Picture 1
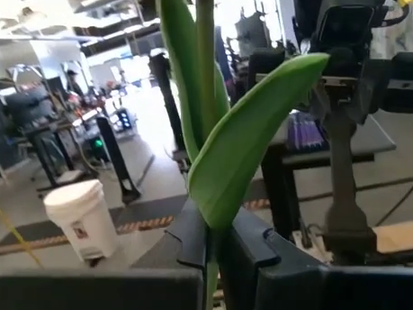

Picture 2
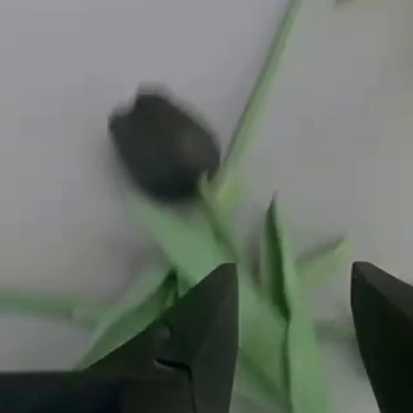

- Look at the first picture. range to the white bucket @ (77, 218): 2.2m
